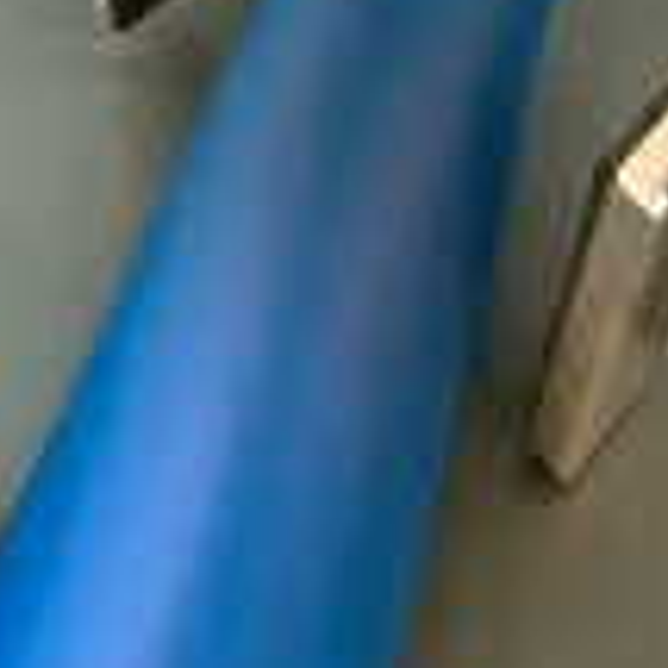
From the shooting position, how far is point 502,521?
128mm

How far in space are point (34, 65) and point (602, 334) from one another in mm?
108

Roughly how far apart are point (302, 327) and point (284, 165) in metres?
0.02

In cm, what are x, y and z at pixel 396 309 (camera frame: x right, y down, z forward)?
(0.6, -0.2, 10.1)

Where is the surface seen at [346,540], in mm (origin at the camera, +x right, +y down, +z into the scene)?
(1, 14, 89)

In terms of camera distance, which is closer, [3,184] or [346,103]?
[346,103]

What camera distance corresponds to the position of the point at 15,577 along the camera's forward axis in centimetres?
8.3

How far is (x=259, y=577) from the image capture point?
0.08 metres

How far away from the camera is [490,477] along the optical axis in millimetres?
131

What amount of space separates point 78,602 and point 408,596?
1.40 inches

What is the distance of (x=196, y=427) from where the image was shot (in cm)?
8.7

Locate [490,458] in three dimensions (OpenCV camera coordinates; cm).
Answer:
(2.1, 1.3, 13.3)

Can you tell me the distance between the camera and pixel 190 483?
0.09m

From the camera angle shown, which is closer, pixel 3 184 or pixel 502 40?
pixel 502 40

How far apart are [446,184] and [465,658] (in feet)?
0.14

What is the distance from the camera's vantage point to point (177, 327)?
0.09 m

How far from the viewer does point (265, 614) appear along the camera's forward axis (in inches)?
3.20

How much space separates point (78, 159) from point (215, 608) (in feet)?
0.32

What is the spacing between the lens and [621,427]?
13.6 centimetres

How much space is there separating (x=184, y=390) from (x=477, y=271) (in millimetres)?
42
